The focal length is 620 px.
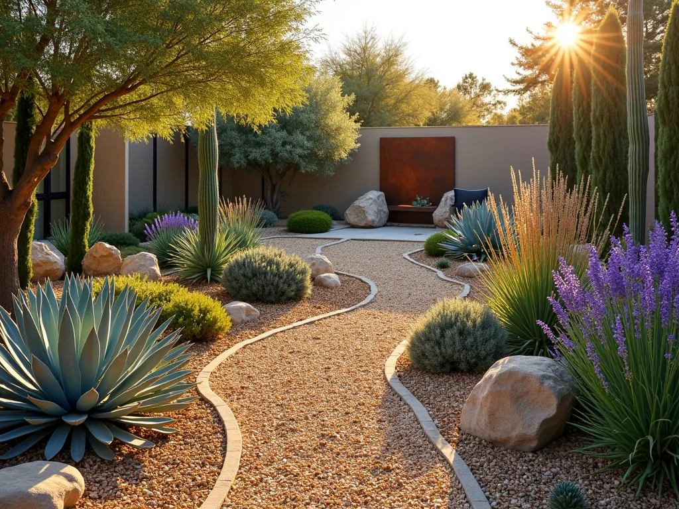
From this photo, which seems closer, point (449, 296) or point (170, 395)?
point (170, 395)

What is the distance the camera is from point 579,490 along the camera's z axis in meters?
2.62

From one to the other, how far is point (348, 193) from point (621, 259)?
50.3 feet

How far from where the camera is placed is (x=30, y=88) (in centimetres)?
479

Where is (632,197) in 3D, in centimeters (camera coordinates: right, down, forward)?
(265, -51, 558)

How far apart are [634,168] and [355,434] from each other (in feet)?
12.2

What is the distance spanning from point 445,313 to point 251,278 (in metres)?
2.84

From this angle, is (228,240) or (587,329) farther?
(228,240)

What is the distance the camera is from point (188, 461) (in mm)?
3143

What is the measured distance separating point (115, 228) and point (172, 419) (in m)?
9.59

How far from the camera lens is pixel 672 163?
6285 millimetres

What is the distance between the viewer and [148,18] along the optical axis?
4.47 m

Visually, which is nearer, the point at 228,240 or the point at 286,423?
the point at 286,423

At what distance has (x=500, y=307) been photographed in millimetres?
4895

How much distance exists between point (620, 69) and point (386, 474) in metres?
7.84

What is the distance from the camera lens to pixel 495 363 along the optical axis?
3557mm

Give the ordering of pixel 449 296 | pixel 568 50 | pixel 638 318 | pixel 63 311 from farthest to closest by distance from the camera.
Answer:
pixel 568 50
pixel 449 296
pixel 63 311
pixel 638 318

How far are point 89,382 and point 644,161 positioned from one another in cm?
488

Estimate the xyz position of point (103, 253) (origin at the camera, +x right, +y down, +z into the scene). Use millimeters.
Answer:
(-3173, -13, 8305)

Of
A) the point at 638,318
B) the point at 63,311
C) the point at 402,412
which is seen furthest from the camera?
the point at 402,412

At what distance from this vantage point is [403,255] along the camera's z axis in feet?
35.7

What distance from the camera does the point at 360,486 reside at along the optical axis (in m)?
2.93

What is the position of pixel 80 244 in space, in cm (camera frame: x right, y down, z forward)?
(-356, -14, 852)
